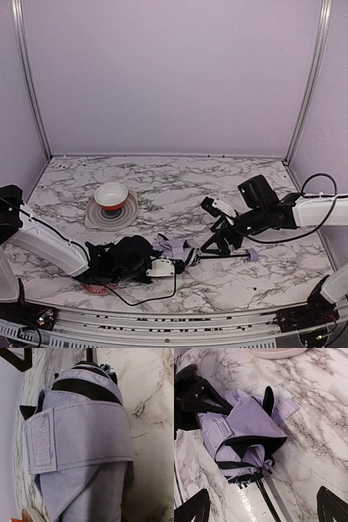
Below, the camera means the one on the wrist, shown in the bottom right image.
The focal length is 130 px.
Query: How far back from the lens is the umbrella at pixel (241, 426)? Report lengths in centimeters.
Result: Close to 14.5 centimeters.
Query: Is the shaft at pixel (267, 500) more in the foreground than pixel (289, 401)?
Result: Yes
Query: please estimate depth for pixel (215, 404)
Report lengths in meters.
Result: About 0.187 meters from the camera.
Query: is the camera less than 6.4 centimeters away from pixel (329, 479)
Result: No
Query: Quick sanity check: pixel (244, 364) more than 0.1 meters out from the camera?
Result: Yes
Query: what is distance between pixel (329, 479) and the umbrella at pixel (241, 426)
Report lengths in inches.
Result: roughly 5.6 inches
